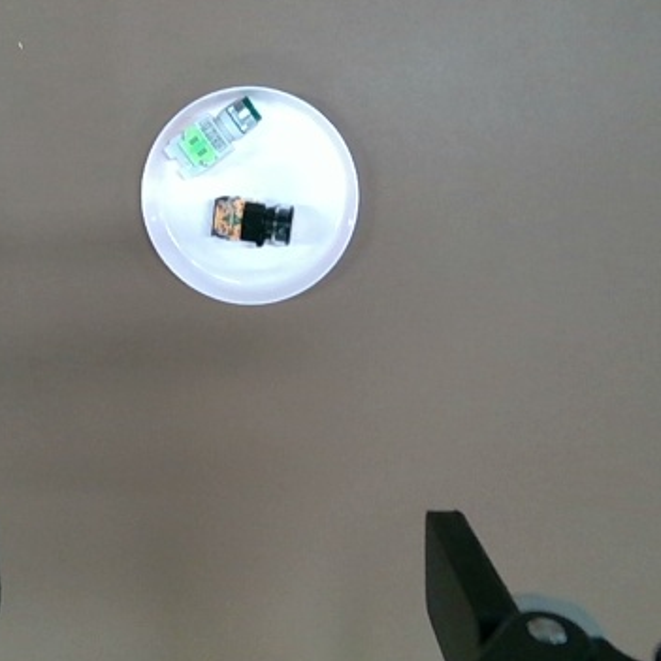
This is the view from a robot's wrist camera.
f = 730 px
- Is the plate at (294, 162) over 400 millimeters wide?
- no
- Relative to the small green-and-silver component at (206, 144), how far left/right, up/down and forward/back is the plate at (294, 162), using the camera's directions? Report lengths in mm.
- 74 millimeters right, then 13 millimeters down, then 21 millimeters forward
